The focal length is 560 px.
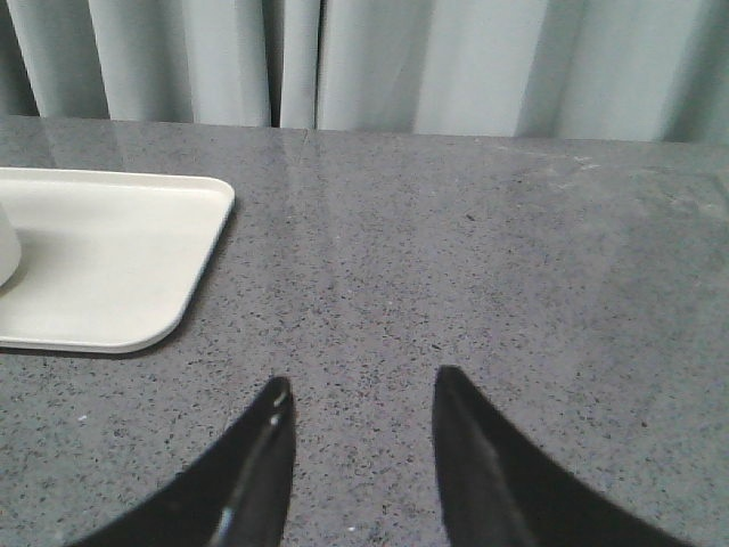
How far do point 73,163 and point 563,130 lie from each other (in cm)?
54.3

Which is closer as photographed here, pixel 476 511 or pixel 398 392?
pixel 476 511

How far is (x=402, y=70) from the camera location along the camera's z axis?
2.084 feet

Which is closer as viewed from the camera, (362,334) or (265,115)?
(362,334)

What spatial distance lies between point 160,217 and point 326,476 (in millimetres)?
287

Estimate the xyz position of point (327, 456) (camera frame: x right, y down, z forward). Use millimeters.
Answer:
(-18, 103, 296)

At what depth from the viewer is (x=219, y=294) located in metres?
0.401

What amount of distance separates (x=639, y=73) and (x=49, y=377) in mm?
628

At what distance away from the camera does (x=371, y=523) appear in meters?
0.268

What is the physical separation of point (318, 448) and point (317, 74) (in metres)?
0.455

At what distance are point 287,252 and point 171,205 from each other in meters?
0.124

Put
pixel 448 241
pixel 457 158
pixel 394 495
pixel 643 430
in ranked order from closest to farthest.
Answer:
pixel 394 495
pixel 643 430
pixel 448 241
pixel 457 158

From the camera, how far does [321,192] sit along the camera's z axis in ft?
1.746

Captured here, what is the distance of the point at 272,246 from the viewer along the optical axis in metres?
0.454

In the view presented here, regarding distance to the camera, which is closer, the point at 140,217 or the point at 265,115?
the point at 140,217

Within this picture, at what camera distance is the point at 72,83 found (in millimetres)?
665

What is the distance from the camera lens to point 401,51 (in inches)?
24.56

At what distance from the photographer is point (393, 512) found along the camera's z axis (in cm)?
27.2

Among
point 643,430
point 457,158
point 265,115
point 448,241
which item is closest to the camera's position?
point 643,430

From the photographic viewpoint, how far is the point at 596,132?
0.668 m

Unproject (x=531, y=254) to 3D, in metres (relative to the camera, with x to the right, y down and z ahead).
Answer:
(0.139, -0.005, 0.457)

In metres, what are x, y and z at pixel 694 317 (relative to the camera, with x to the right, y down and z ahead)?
(0.235, 0.040, 0.399)

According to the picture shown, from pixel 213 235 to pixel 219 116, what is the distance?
0.908ft
